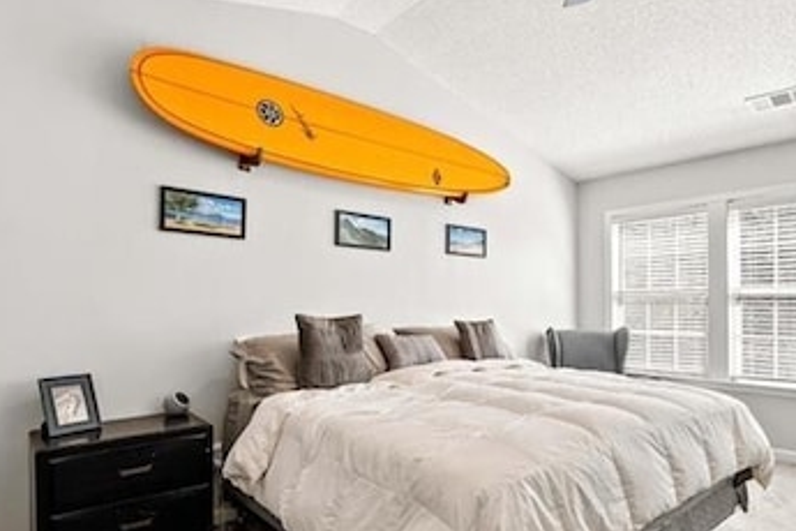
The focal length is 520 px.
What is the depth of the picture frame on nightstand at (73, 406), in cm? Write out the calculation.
Opposite edges: (66, 375), (72, 435)
Actual span ≈ 28.3 cm
Span in the image = √((72 − 66)² + (435 − 375)²) = 60 px
Depth = focal length × actual span / span in the image = 520 × 28.3 / 60 = 245.3 cm
